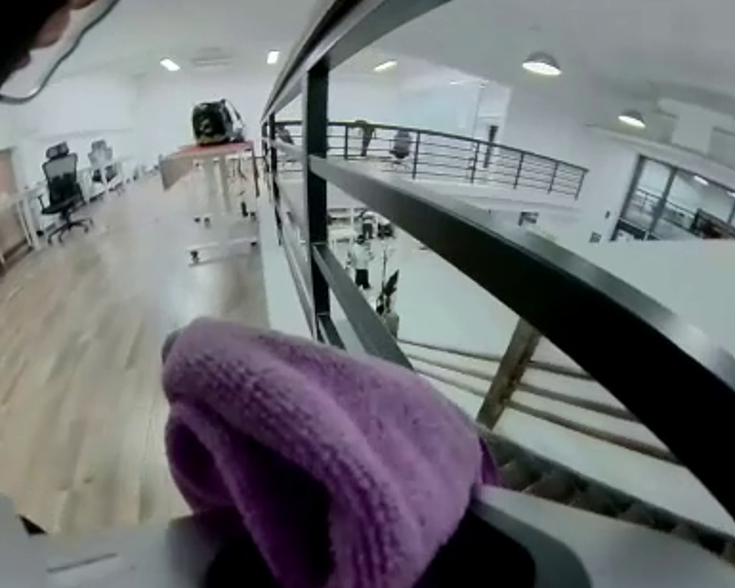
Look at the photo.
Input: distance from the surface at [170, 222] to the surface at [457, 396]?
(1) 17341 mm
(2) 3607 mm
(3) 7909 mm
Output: (2)
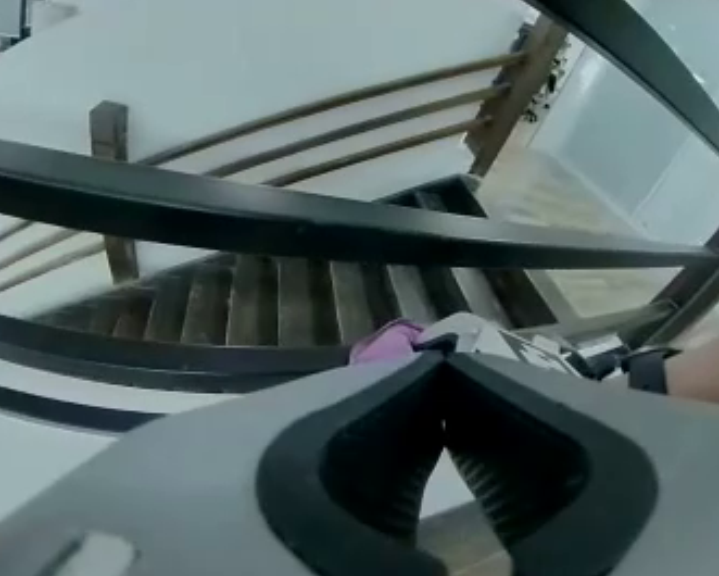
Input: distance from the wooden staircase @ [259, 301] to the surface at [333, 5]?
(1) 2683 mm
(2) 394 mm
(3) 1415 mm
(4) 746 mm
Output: (3)
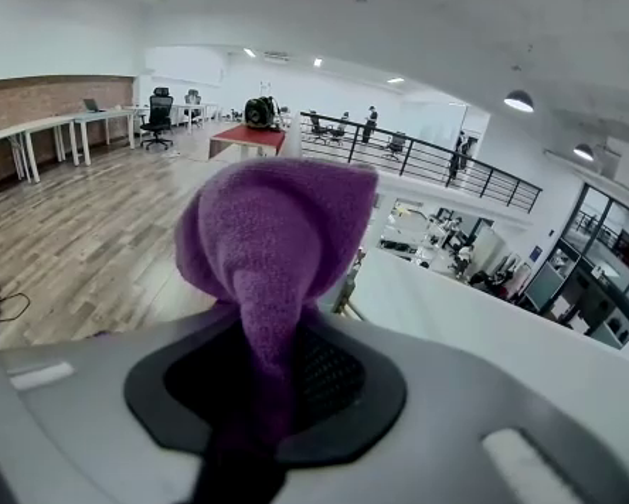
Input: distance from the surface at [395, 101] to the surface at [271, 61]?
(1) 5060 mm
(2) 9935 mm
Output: (1)
